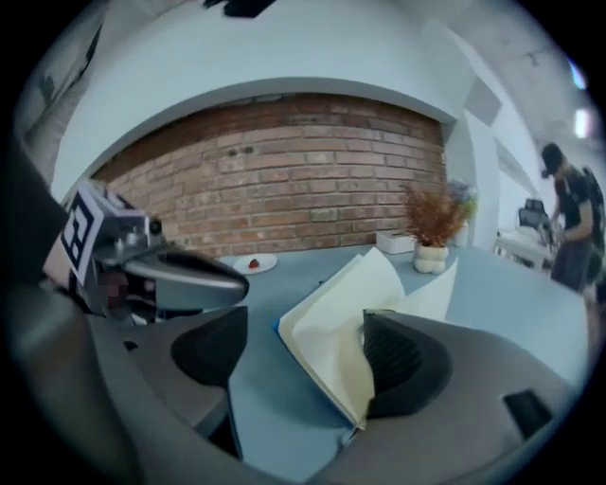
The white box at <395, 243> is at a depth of forty-eight centimetres.
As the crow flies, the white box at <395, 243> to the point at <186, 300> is fifty-nine centimetres.
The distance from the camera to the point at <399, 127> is fifty centimetres.
